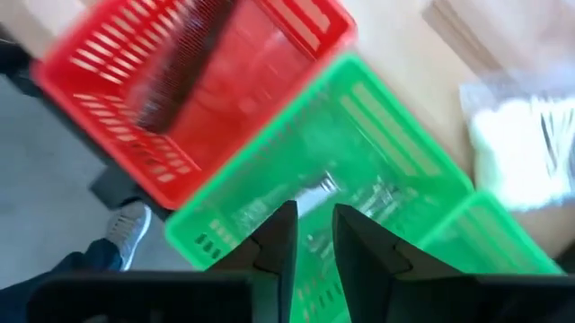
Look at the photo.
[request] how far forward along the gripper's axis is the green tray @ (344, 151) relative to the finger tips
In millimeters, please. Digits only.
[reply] 116
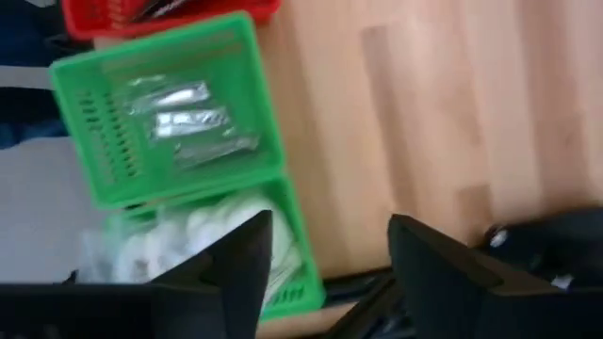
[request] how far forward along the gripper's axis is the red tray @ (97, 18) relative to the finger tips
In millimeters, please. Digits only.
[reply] 163
